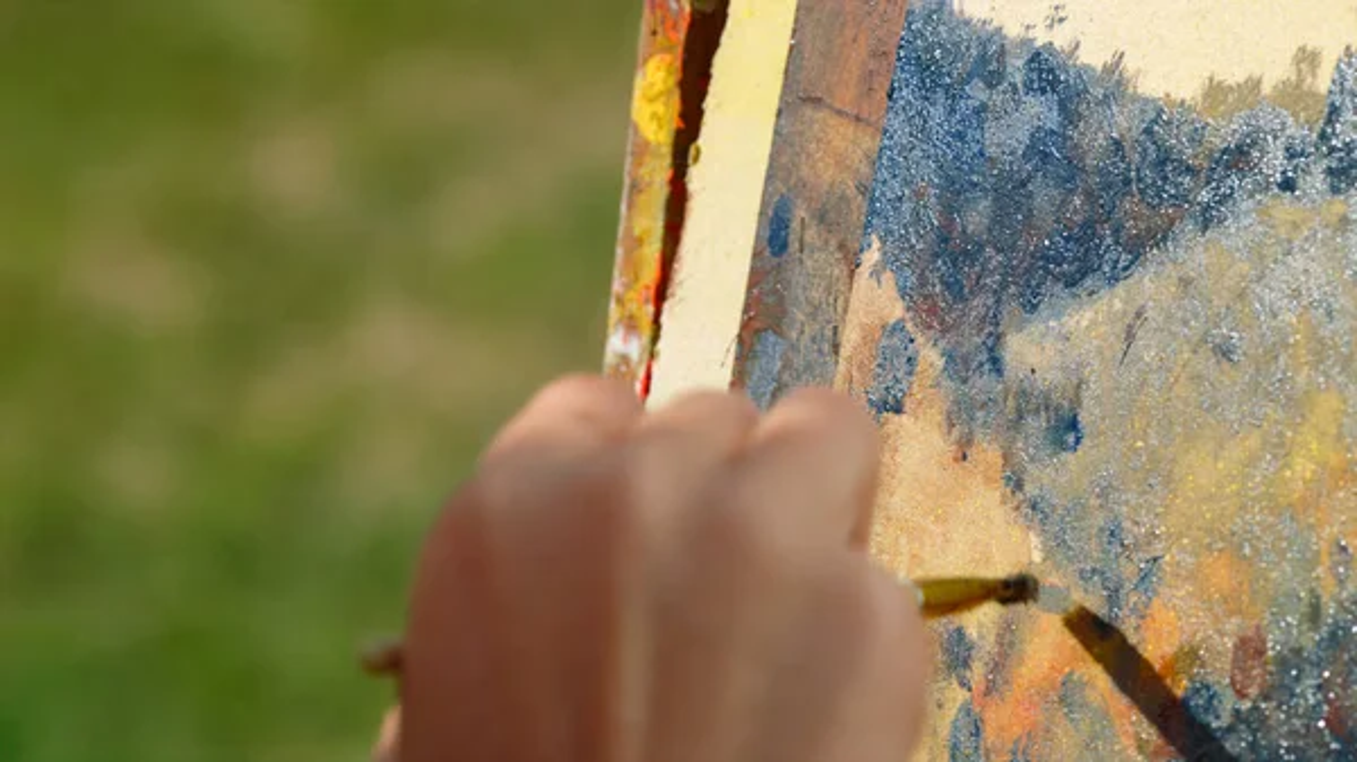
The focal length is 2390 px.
[request] What's the minimum gripper opening that fits around the paintbrush at (930, 609)?
[reply] around 0.007 meters
